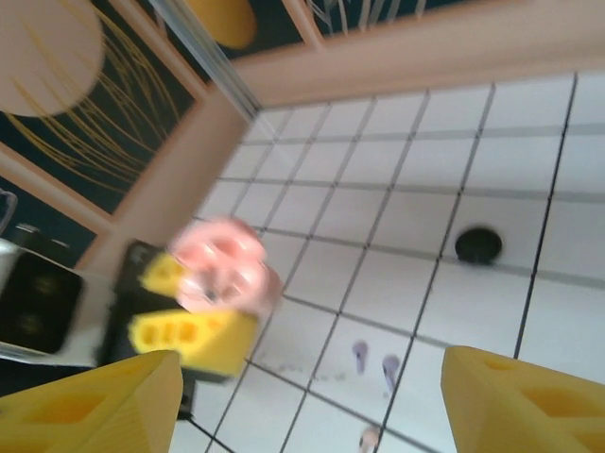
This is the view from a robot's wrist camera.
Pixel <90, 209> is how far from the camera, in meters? 0.679 m
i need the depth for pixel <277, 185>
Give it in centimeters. 68.6 cm
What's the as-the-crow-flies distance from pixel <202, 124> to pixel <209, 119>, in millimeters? 22 mm
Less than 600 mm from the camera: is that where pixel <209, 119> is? no
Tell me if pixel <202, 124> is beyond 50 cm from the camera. yes
